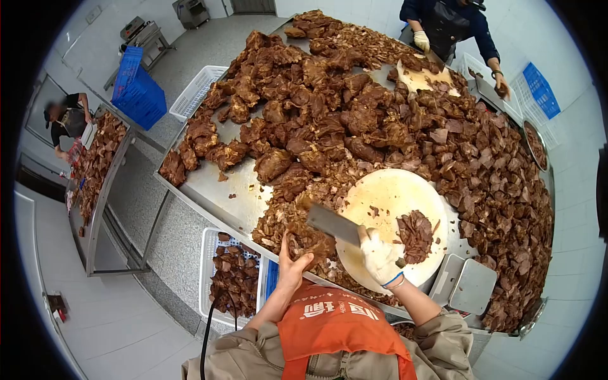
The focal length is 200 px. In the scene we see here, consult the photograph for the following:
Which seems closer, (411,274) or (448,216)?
(411,274)

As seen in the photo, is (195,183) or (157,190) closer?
(195,183)

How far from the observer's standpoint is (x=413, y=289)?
35.7cm

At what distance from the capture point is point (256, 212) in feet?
2.16

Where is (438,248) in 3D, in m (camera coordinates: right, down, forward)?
(0.452, 0.205, 0.589)

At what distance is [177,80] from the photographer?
191.1 cm

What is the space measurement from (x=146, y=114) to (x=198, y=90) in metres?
0.80

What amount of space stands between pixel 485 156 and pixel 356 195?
544 mm

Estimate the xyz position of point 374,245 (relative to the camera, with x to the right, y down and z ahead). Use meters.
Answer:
(0.138, 0.121, 0.421)

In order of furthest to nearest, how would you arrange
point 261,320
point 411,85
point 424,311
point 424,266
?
1. point 411,85
2. point 424,266
3. point 261,320
4. point 424,311

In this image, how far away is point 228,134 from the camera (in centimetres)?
75.1

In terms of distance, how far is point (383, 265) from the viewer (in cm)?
40.4

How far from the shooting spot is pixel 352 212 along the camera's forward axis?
634 millimetres

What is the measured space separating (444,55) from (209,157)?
1359mm

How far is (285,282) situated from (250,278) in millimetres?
861

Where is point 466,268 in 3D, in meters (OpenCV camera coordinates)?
(0.490, 0.243, 0.451)

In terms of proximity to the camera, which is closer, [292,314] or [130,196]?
[292,314]

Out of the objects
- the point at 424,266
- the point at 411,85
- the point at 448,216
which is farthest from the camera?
the point at 411,85

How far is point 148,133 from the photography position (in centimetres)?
174.5

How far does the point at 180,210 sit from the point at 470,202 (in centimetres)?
210.4

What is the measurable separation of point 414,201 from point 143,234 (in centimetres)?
233.6

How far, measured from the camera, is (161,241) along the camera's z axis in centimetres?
145.7

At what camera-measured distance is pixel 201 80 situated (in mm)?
1463
